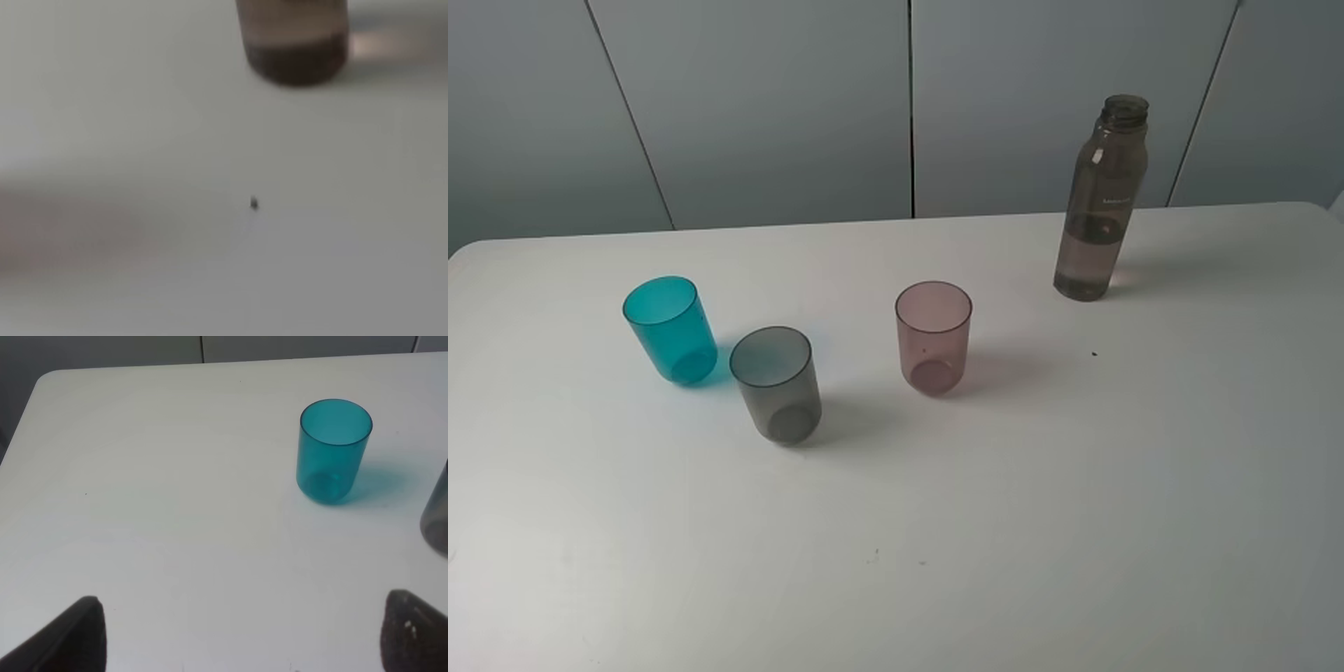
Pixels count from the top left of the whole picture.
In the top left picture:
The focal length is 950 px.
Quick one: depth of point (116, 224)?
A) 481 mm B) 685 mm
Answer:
A
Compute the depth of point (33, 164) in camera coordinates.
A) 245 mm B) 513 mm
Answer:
B
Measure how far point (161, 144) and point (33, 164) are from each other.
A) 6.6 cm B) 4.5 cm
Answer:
A
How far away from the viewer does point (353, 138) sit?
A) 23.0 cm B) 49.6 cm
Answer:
B
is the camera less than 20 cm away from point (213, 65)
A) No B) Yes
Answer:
A
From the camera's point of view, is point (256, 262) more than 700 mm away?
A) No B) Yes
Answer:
A
